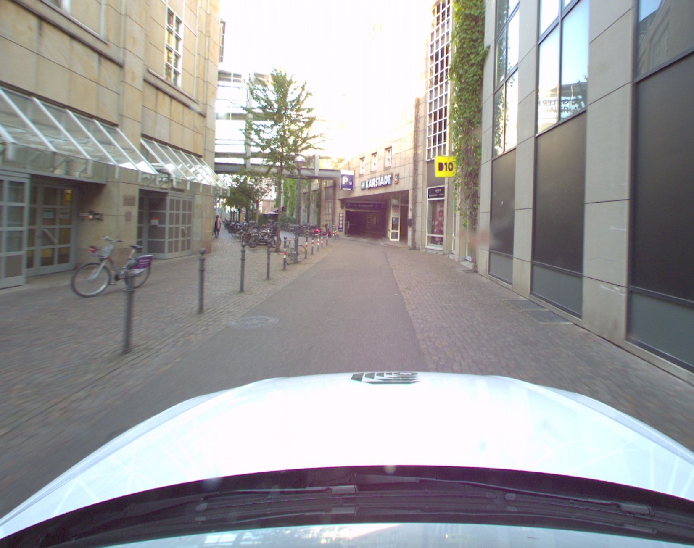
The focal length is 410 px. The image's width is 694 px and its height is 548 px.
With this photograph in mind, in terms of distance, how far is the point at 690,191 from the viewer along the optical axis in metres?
3.51

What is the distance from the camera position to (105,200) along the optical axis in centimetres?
1130

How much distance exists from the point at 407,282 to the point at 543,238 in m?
3.79

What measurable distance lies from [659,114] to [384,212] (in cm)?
3185

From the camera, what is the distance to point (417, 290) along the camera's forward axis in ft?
29.0

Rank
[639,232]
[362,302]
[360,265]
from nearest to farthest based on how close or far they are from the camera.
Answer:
[639,232]
[362,302]
[360,265]

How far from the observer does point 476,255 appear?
12.2 m

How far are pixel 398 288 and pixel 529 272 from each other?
9.22 feet

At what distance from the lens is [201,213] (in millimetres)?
16523

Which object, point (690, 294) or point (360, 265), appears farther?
point (360, 265)

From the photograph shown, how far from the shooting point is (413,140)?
21.1 meters

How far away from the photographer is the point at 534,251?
7.44 meters

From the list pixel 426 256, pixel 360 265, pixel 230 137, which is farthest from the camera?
pixel 230 137

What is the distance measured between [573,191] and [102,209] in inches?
448

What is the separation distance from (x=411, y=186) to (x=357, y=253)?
210 inches

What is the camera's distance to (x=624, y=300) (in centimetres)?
462

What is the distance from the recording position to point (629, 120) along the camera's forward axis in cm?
436

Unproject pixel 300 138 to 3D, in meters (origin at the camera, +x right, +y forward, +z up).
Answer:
(-2.27, 19.88, 6.64)

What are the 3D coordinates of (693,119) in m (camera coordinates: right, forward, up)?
(3.24, 3.41, 1.41)

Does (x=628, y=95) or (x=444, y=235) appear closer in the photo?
(x=628, y=95)

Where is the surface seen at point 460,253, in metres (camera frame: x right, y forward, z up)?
(4.32, 15.10, 0.76)

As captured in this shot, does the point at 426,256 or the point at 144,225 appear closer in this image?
the point at 144,225

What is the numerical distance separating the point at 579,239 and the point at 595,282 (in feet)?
2.59
